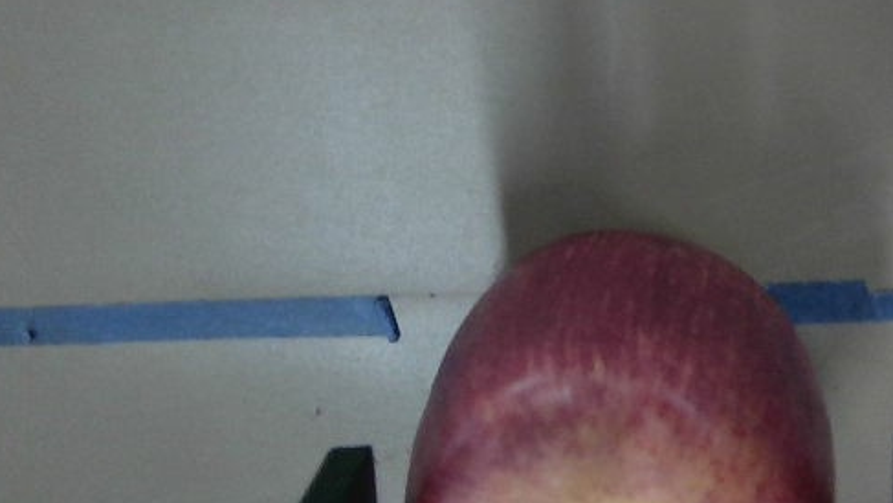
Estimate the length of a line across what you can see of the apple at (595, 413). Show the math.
Actual size ≈ 6.7 cm
Edges: (424, 413), (824, 413)
Apparent size = 824 − 424 = 400 px
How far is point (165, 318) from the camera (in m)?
0.196
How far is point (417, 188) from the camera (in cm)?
18.1
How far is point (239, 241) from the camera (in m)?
0.189
